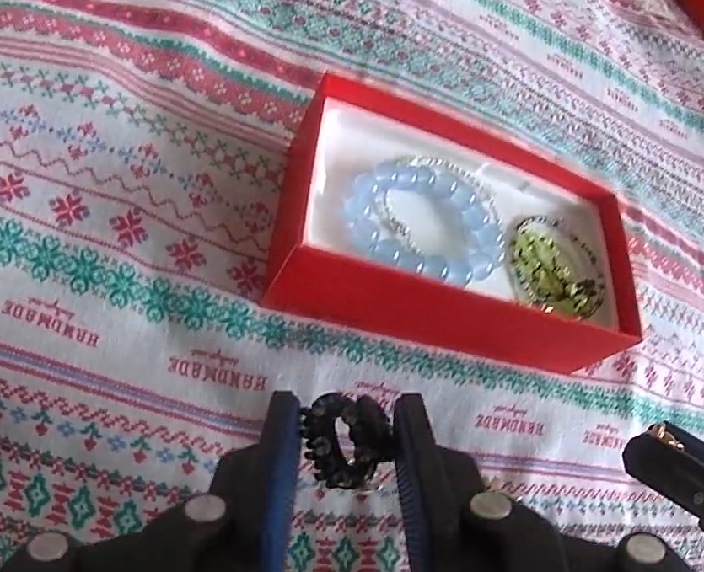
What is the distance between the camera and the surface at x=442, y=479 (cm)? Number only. 9.1
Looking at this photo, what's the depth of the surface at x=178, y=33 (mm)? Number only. 245
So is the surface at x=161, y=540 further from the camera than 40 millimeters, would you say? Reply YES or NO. YES
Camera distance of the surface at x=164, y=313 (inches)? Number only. 8.2
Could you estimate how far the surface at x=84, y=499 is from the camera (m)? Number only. 0.163
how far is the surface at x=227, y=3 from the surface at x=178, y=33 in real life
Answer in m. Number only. 0.039
